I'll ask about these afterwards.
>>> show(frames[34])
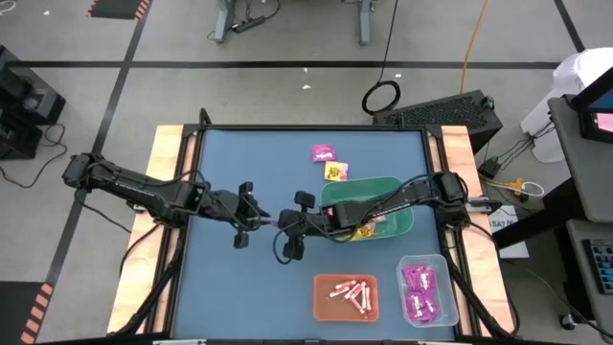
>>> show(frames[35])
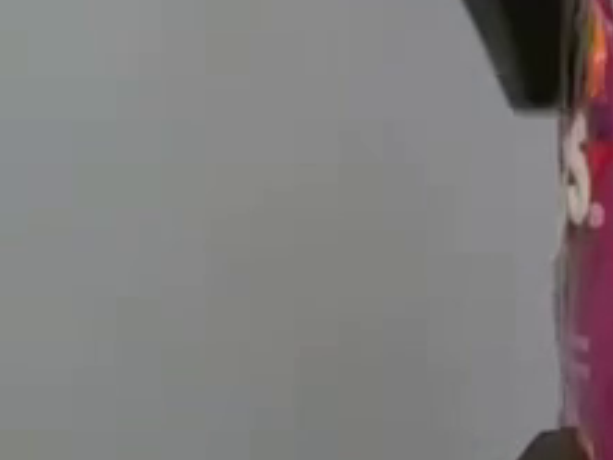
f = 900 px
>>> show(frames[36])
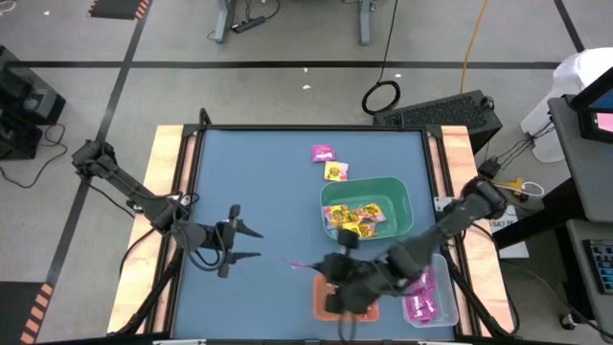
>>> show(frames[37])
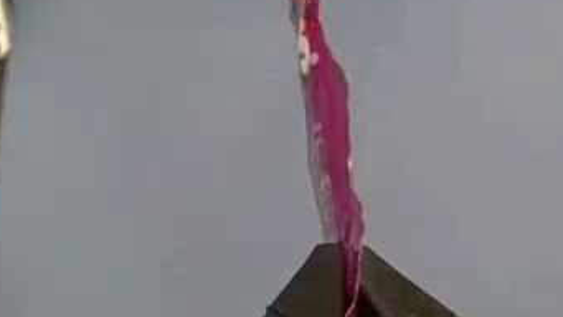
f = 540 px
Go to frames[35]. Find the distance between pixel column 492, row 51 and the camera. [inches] 3.4
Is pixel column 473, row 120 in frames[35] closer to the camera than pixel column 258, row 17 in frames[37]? Yes.
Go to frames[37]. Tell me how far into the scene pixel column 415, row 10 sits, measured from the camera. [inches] 19.4
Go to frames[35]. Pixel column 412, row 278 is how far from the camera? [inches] 9.8
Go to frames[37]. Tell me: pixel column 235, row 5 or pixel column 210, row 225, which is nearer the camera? pixel column 210, row 225
